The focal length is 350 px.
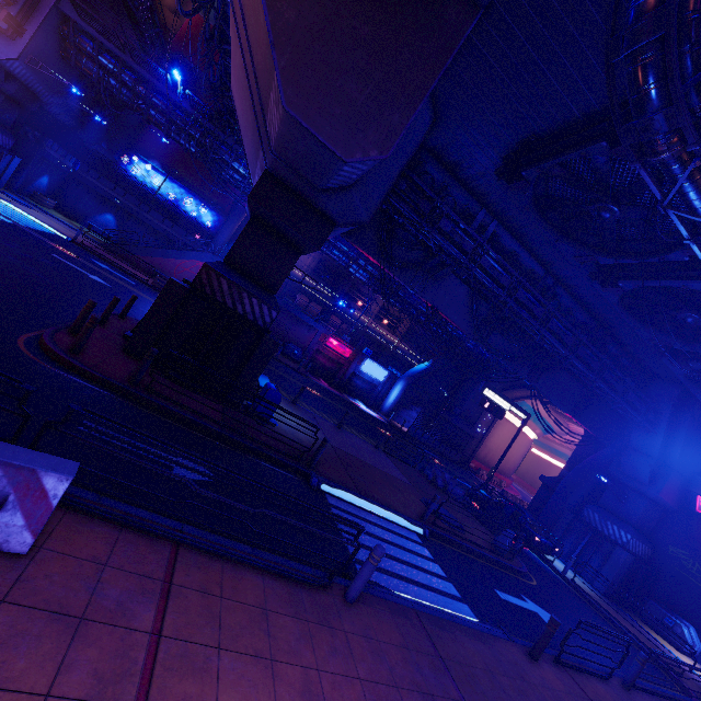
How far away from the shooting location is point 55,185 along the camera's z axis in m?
32.8

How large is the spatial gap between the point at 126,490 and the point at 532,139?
14141 millimetres

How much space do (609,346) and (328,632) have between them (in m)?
22.2

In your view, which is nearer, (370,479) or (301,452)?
(301,452)

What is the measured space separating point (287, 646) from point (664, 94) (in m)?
10.5

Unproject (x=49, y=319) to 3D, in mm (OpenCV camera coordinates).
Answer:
(-8819, -916, 10281)

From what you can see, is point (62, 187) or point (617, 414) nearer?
point (617, 414)

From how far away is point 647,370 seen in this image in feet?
70.2

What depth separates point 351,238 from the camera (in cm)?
1680

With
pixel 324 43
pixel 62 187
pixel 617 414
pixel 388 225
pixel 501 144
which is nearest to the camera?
pixel 324 43

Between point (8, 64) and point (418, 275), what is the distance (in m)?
28.6

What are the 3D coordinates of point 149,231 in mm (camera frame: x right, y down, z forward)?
(-21020, -12429, 36656)

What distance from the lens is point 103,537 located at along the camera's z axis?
14.8 feet

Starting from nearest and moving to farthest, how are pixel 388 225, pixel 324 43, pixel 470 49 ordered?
pixel 324 43 < pixel 470 49 < pixel 388 225

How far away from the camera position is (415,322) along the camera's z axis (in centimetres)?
3547

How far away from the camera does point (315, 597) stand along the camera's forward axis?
228 inches

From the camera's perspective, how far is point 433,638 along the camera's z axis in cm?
667

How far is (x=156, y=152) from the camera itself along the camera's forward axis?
136 ft

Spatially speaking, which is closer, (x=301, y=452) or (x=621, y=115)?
(x=621, y=115)

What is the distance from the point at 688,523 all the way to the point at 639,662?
54.7 feet

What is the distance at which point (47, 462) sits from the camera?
386cm

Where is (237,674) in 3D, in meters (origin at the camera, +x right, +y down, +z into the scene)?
(-1.27, 3.61, 3.91)

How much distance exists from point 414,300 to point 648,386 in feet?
62.1
